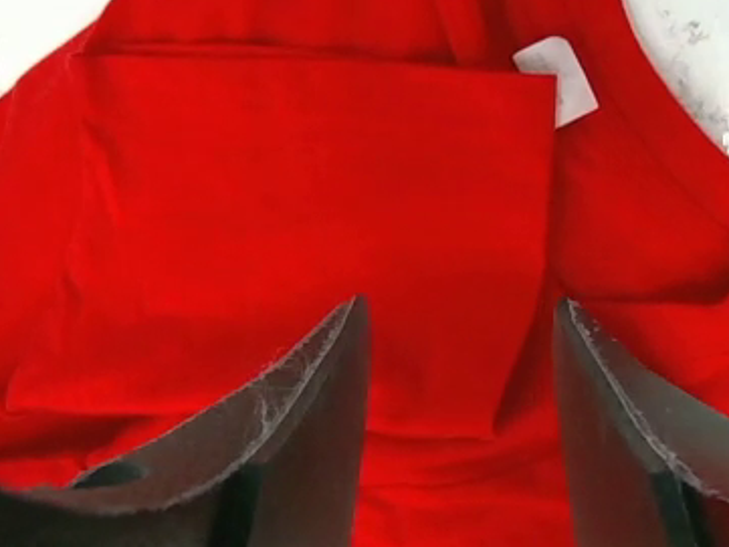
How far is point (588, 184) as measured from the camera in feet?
0.758

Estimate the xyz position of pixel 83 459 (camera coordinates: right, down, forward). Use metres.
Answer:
(-0.102, 0.067, 0.310)

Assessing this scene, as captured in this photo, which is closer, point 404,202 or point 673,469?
point 673,469

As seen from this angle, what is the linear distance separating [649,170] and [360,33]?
0.321 ft

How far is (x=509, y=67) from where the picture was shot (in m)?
0.229

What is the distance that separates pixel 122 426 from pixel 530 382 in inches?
5.89

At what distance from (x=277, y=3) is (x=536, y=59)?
0.086m

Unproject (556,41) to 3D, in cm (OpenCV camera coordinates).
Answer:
(5.6, -6.8, 22.1)

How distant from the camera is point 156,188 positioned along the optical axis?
284 mm

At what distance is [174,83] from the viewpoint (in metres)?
0.267

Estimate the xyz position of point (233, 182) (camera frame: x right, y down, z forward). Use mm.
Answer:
(-43, -31, 272)

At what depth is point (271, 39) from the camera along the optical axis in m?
0.255

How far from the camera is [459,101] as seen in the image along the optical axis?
0.752 feet

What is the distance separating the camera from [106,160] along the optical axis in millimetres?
285

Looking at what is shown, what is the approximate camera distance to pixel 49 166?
0.299 metres

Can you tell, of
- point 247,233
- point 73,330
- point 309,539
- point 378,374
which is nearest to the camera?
point 309,539

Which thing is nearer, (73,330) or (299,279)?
(299,279)

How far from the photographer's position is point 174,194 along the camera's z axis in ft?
0.924

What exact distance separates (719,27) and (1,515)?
22.6 centimetres

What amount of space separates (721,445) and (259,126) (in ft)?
0.680

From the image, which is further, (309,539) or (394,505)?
(394,505)

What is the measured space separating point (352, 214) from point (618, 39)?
10.0 centimetres

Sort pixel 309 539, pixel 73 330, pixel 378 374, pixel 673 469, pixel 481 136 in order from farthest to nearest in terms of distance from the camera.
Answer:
1. pixel 73 330
2. pixel 378 374
3. pixel 481 136
4. pixel 309 539
5. pixel 673 469
